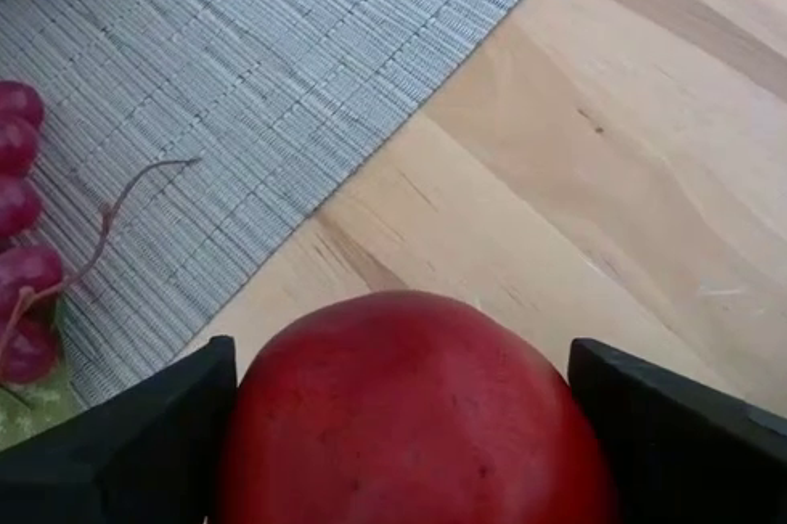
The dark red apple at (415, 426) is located 35 mm from the end effector's fingertips.
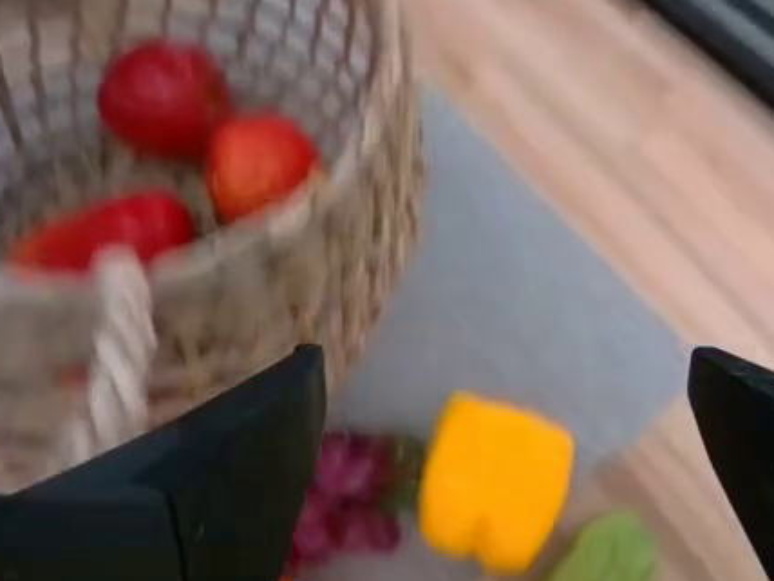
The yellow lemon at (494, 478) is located 172 mm from the end effector's fingertips.
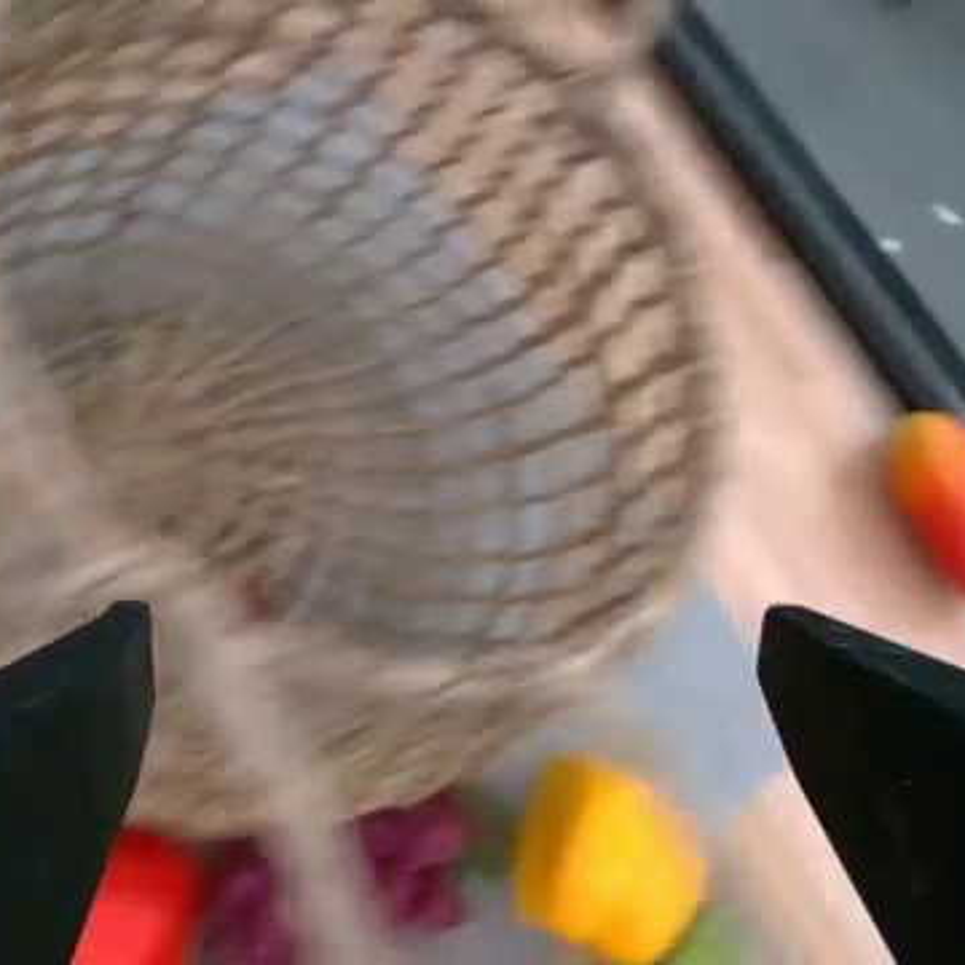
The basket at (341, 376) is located 359 mm from the end effector's fingertips.
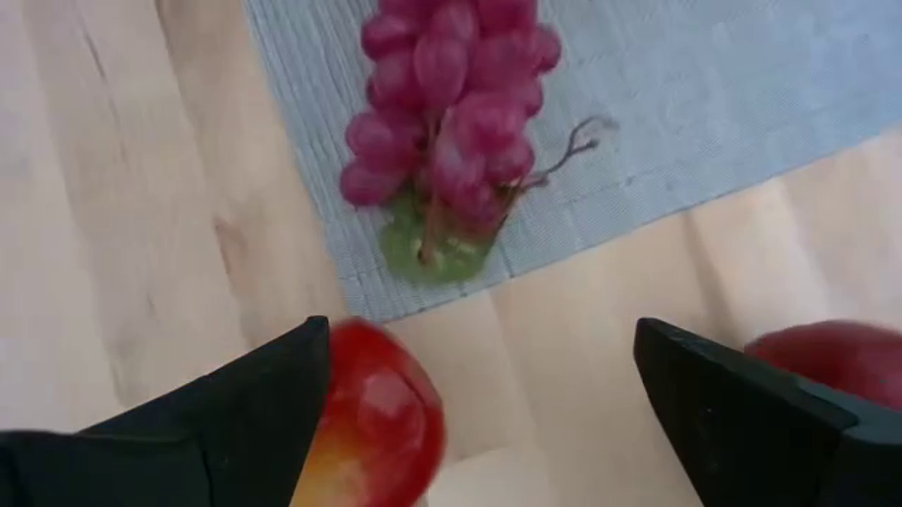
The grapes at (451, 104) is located 72 mm from the end effector's fingertips.
